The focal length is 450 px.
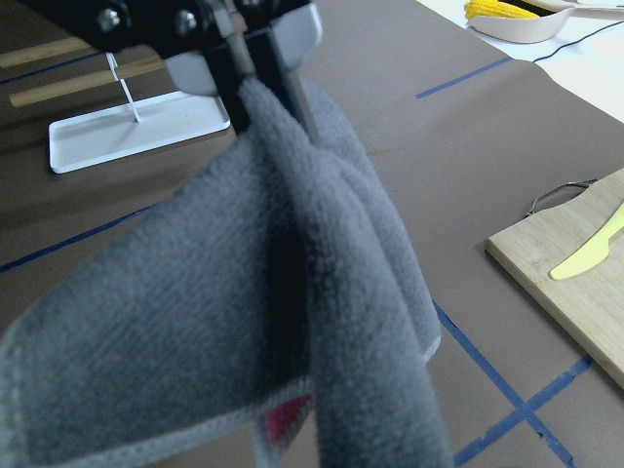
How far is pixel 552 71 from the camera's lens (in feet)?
2.685

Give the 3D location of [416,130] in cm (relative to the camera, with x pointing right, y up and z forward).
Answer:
(14.1, 14.0, 61.6)

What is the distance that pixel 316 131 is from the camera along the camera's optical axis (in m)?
0.154

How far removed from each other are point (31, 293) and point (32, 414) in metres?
0.421

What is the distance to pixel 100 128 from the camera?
0.641 m

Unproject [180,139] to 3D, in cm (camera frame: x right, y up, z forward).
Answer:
(-18.2, 12.7, 61.9)

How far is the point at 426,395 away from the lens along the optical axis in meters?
0.116

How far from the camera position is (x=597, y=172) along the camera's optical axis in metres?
0.554

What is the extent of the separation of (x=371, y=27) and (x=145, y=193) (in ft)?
1.646

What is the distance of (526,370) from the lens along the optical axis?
401 millimetres

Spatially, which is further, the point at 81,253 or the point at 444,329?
the point at 81,253

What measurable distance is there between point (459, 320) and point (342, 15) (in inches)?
24.93

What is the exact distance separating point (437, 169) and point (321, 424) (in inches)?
19.33

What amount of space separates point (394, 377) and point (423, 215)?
42.3cm

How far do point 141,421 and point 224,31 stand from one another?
0.117 m

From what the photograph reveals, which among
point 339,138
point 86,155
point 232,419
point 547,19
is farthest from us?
point 547,19

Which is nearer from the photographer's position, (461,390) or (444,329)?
(461,390)

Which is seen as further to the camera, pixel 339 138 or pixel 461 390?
pixel 461 390

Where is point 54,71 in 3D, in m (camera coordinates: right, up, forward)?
(-0.430, 0.267, 0.745)

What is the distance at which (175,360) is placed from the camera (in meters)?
0.128

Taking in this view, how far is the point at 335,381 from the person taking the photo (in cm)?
11.7

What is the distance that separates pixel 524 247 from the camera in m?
0.466

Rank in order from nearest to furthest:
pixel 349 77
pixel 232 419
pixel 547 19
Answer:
pixel 232 419 < pixel 349 77 < pixel 547 19
